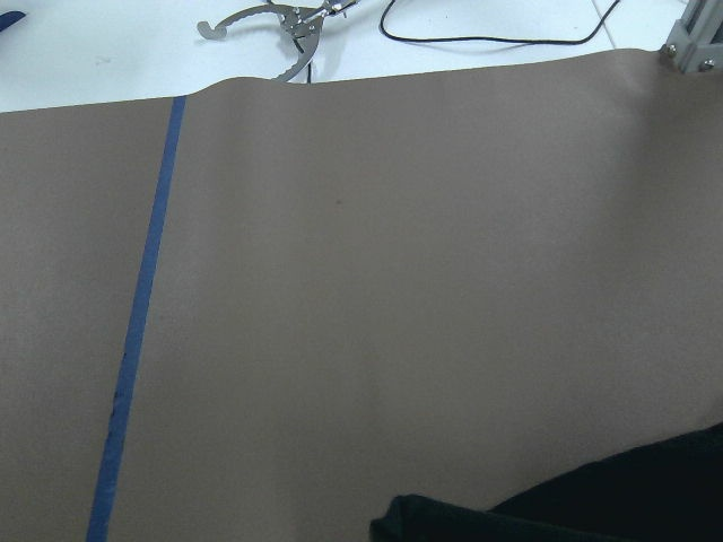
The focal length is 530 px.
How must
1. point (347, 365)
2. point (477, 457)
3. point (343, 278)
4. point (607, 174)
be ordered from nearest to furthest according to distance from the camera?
1. point (477, 457)
2. point (347, 365)
3. point (343, 278)
4. point (607, 174)

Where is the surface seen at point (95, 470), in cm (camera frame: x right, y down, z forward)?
(-13.6, 10.0, 26.8)

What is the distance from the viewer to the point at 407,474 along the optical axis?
255 mm

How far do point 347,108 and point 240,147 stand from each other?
8.3cm

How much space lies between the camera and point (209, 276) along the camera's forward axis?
32.2cm

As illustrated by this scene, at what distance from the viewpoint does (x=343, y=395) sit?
0.278 m

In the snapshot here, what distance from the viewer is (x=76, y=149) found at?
0.386m

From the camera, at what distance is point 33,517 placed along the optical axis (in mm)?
258

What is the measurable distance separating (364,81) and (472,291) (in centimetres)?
19.3

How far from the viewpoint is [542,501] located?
0.242 metres

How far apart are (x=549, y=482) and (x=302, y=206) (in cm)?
21.5

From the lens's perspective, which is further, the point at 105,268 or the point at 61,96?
the point at 61,96

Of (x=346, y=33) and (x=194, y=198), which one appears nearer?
(x=194, y=198)

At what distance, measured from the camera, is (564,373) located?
275 mm

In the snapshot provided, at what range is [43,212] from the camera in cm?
35.8

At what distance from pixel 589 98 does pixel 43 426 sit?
402mm

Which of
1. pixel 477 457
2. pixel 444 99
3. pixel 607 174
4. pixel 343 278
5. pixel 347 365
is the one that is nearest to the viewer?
pixel 477 457

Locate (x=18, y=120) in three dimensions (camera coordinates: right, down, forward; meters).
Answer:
(-0.268, -0.120, 0.408)

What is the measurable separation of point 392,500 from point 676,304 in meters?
0.188

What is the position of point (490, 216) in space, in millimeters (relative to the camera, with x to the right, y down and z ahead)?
(81, -36, 329)

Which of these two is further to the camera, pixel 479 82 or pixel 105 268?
pixel 479 82

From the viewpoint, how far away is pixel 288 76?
1.766 feet

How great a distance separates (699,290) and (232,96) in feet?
1.104
